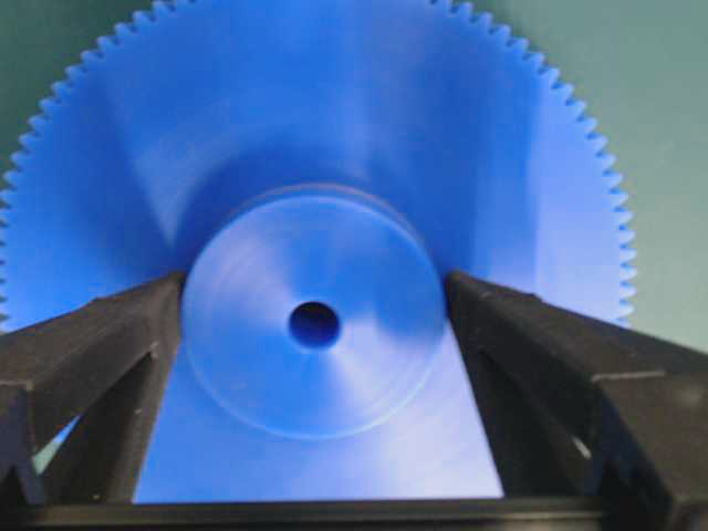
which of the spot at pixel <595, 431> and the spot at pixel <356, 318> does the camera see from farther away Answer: the spot at pixel <356, 318>
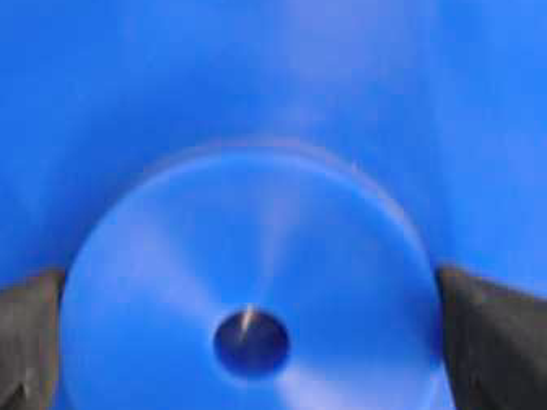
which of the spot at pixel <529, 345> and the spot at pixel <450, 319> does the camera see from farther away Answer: the spot at pixel <450, 319>
